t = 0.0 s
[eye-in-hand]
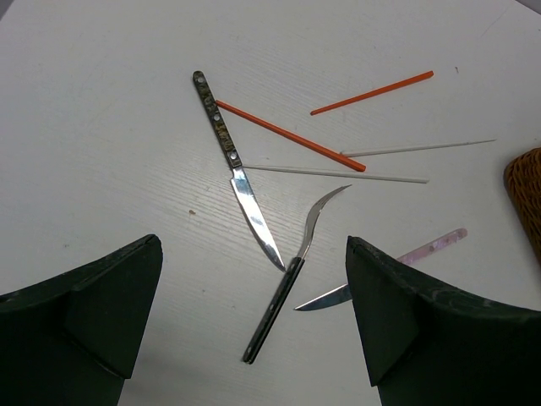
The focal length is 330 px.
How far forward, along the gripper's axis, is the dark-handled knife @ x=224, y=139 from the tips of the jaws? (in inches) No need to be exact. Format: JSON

{"answer_in": 8}

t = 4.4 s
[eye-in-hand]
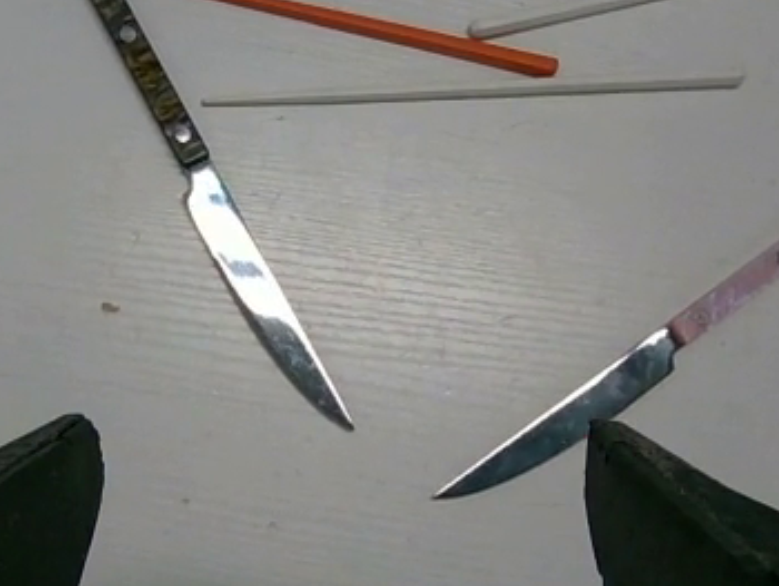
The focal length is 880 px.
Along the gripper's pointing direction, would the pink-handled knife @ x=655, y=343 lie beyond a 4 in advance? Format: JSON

{"answer": true}

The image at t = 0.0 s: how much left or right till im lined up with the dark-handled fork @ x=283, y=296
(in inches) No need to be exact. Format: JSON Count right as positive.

{"right_in": 1}

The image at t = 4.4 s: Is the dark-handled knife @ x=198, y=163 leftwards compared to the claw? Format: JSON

{"answer": true}

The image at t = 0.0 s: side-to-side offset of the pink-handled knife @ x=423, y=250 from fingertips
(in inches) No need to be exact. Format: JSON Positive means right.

{"right_in": 8}

